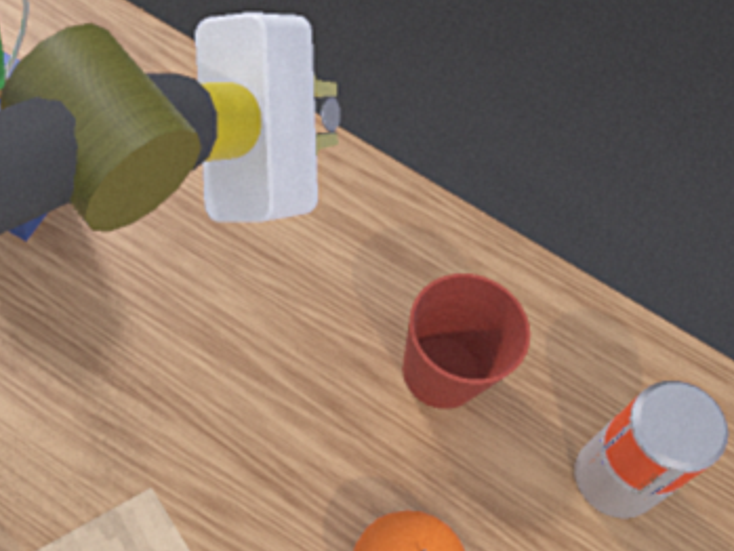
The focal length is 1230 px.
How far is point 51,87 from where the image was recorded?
0.606 meters

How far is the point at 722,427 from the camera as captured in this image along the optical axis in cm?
87.9

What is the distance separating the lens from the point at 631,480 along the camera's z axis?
2.954 feet

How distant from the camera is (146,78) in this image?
0.631m

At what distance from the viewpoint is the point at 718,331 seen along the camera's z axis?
6.963 feet

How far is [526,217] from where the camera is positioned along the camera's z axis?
7.079 feet

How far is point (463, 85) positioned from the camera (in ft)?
7.428
